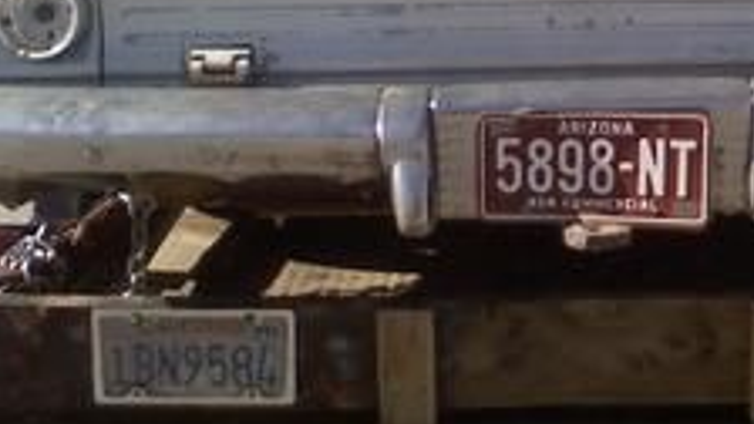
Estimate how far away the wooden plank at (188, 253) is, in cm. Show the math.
Edges: (208, 215), (163, 275)
Actual span ~ 15.7 cm
Span in the image = sqrt((208 - 163)**2 + (275 - 215)**2) = 75 px
Focal length ~ 1760 px
Depth = focal length * actual span / span in the image = 1760 * 15.7 / 75 = 368.4 cm
